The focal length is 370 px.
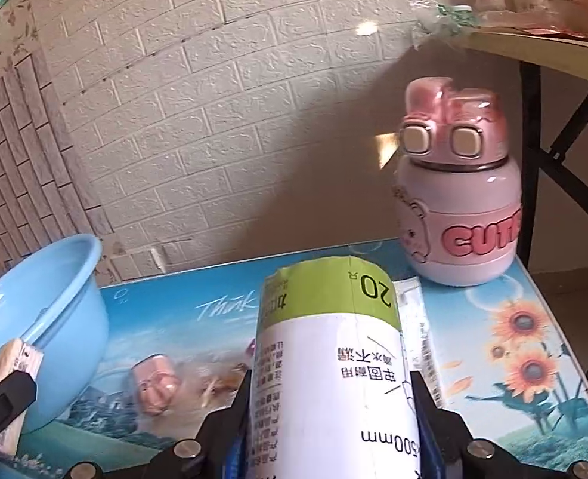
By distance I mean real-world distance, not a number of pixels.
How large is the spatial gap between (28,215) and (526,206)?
4.631ft

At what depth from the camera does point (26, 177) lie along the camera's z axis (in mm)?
907

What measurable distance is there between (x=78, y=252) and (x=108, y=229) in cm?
68.1

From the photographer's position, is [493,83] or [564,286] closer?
[493,83]

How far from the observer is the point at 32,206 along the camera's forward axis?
0.964 meters

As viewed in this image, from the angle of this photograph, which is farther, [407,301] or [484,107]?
[407,301]

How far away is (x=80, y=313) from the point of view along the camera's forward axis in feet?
0.909

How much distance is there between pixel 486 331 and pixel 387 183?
0.612 metres

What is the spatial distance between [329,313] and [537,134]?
694 millimetres

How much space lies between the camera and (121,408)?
10.06 inches

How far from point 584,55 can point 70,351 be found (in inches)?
17.78

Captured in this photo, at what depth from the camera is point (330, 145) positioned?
2.553 ft

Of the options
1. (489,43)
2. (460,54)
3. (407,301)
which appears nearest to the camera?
(407,301)

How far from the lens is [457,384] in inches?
7.92

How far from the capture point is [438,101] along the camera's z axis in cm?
23.2

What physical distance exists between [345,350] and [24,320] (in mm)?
463

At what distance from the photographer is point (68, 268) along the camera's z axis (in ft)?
1.243

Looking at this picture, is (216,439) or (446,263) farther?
(446,263)

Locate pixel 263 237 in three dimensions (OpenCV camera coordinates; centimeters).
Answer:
(-7.8, -0.6, 92.5)

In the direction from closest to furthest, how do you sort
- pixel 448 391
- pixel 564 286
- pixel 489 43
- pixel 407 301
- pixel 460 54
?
pixel 448 391 → pixel 407 301 → pixel 489 43 → pixel 460 54 → pixel 564 286

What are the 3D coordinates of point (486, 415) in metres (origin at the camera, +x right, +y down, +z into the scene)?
(0.113, 0.102, 0.175)

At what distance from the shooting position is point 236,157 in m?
0.821

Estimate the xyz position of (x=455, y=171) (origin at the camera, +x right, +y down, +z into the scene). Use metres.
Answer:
(0.112, -0.051, 0.238)
